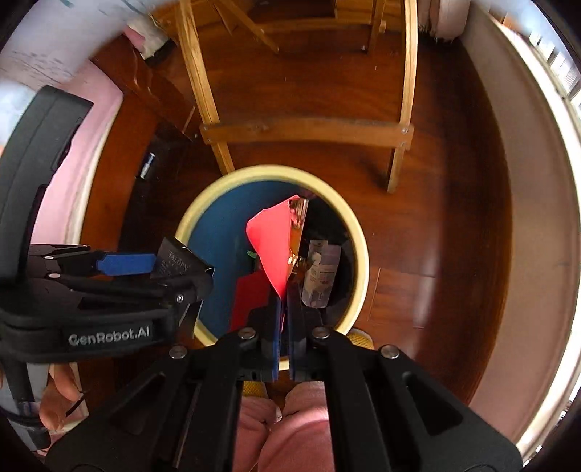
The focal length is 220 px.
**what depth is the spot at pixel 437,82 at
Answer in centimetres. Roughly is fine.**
around 48 cm

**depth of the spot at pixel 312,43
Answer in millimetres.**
around 589 mm

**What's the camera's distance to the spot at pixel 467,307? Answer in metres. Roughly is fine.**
around 0.38 m

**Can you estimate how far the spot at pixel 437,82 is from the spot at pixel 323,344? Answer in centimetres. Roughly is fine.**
around 80 cm

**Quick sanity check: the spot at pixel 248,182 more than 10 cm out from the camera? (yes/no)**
yes

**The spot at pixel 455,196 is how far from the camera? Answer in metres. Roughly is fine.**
around 0.43 m

